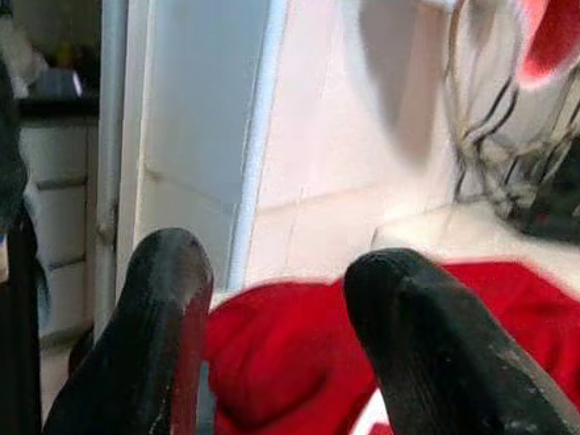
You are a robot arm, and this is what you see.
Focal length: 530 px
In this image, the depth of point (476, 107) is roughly 60.5 centimeters.
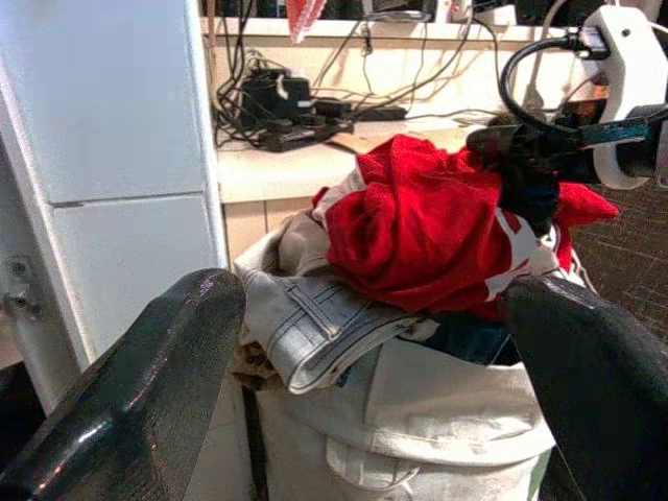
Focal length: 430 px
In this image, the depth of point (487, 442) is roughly 36.7 centimeters.
